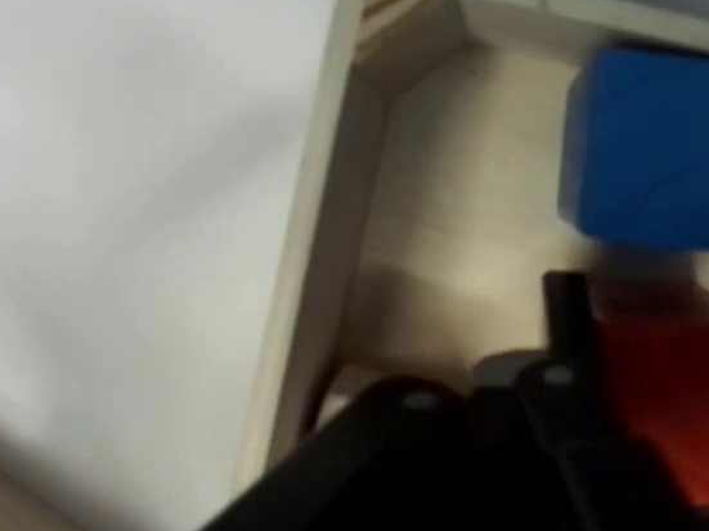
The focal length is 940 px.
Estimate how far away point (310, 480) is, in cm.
10.4
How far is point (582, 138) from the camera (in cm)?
16.0
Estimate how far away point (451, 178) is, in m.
0.21
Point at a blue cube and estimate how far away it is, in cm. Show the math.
Location: (669, 118)
Endpoints: (656, 250), (679, 54)
Apparent span = √((679 − 656)² + (250 − 54)²) = 197 px
Real span ≈ 3.2 cm
Distance = focal length × real span / apparent span = 940 × 3.2 / 197 = 15.3 cm
